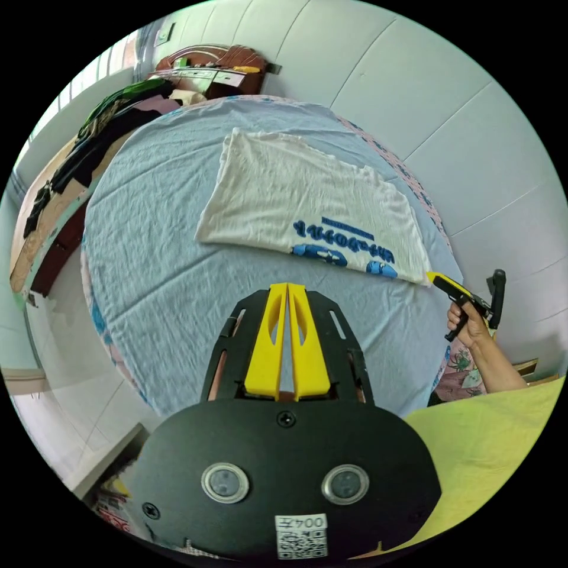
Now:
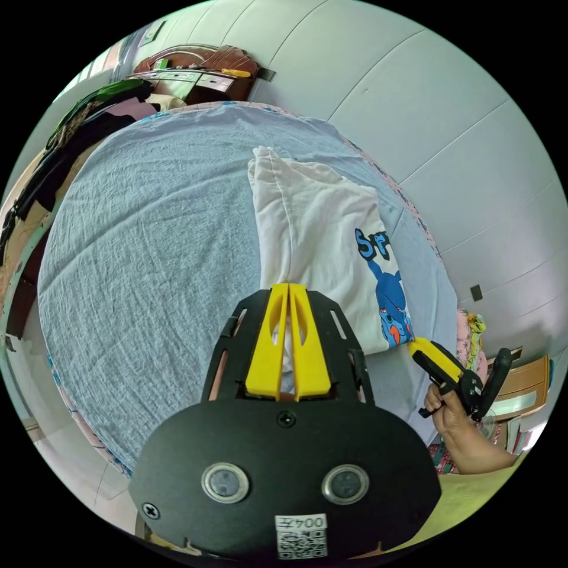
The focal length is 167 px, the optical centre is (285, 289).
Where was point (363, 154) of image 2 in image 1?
[362, 132]
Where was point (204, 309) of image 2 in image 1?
[174, 208]
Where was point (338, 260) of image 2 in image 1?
[274, 188]
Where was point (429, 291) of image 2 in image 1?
[410, 246]
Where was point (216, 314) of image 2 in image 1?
[179, 210]
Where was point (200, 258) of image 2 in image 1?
[181, 186]
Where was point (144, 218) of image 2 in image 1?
[157, 170]
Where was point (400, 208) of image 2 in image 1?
[390, 176]
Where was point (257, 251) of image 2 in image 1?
[214, 183]
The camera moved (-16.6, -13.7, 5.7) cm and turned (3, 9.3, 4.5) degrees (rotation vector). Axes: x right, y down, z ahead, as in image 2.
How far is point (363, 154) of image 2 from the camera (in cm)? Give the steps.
In image 1: (362, 132)
Lens distortion: too large to triangulate
Depth ≈ 65.9 cm
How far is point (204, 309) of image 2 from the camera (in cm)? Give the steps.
In image 1: (174, 208)
Lens distortion: too large to triangulate
Depth ≈ 15.4 cm
